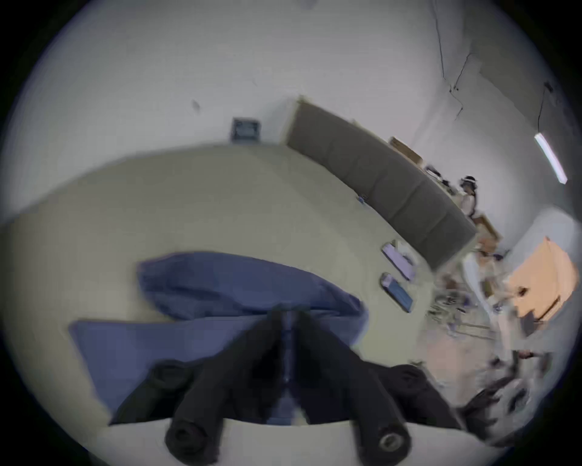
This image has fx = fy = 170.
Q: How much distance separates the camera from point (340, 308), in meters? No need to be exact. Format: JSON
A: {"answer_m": 0.32}
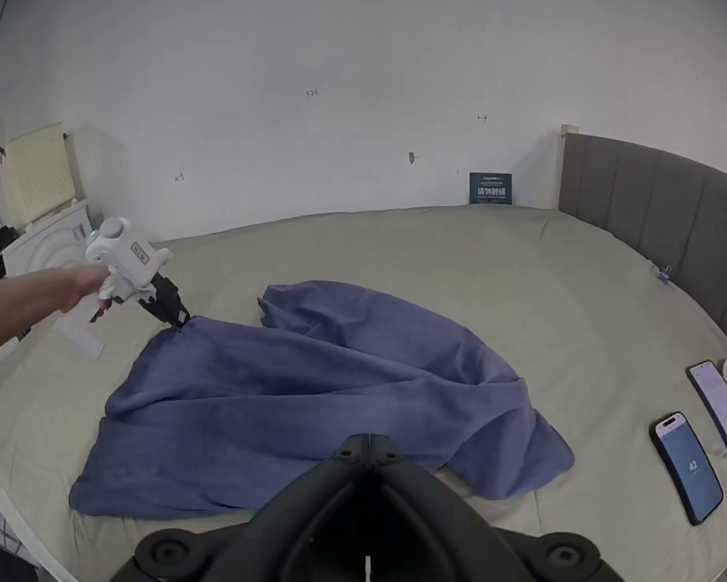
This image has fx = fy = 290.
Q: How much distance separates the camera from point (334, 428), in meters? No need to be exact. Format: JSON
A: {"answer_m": 0.24}
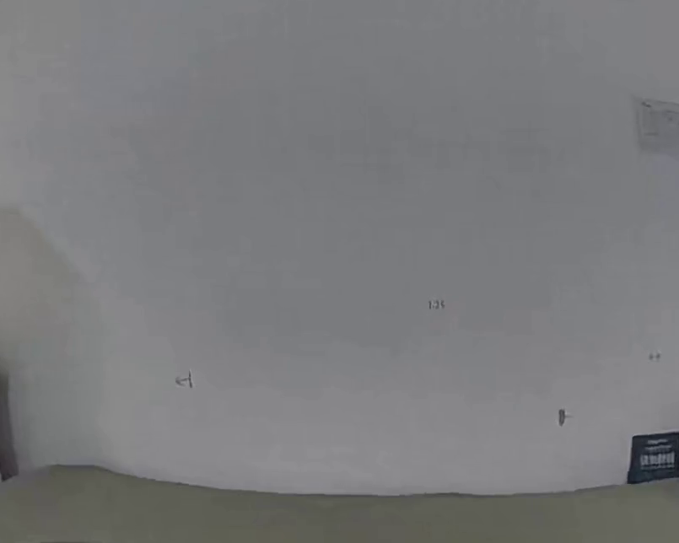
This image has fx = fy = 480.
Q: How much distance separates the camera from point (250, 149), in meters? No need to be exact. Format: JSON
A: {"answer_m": 1.20}
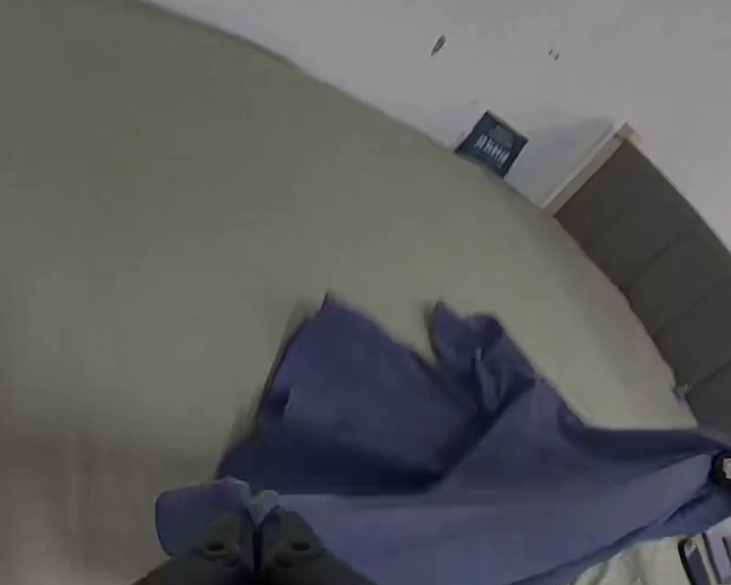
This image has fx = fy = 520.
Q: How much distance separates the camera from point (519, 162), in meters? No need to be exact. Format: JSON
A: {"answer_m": 1.34}
